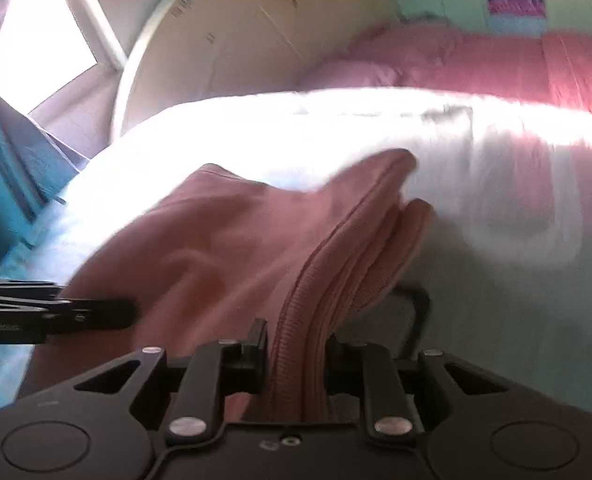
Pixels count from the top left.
[request] Which is the more faraway one, the surface at column 580, row 177 or the surface at column 307, row 71?
[reply] surface at column 307, row 71
[request] How far away does the surface at column 36, row 216 sit from the point where this was shot in centimeters? Roughly is fine. Digits only.
[reply] 57
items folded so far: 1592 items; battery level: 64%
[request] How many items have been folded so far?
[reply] 1592 items
[request] what is distance of the surface at column 323, row 45 to the camera
(Unit: centimeters) Roughly is fine. Digits only.
[reply] 133
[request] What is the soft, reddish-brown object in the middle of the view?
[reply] A piece of cloth
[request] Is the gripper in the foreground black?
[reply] Yes, the gripper in the foreground is black.
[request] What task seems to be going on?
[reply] Picking up or folding a cloth
[request] closest to cam between the surface at column 408, row 370 and the pale curved board at pixel column 252, row 30?
[reply] surface at column 408, row 370
